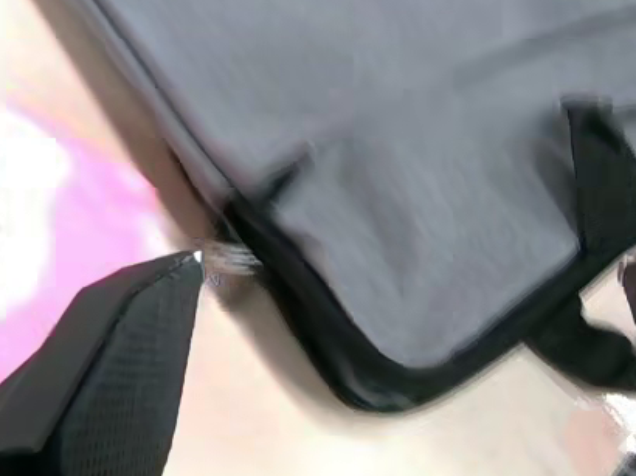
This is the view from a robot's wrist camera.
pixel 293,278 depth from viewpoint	19.4cm.
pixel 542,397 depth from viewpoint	23.1cm.
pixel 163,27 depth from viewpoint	22.3cm.
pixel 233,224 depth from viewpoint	20.4cm.
